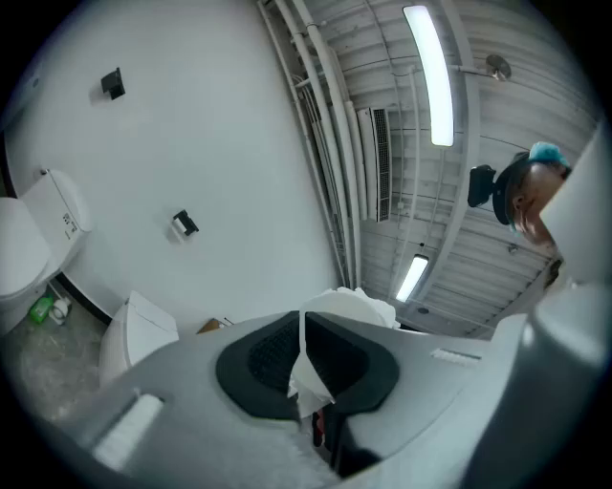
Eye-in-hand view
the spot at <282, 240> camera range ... 1.73 m.
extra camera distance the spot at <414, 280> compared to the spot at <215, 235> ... 0.79 m.
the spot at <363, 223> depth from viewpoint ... 2.36 m.
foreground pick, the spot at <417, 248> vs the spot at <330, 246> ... The spot at <417, 248>.
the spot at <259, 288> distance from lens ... 1.63 m.
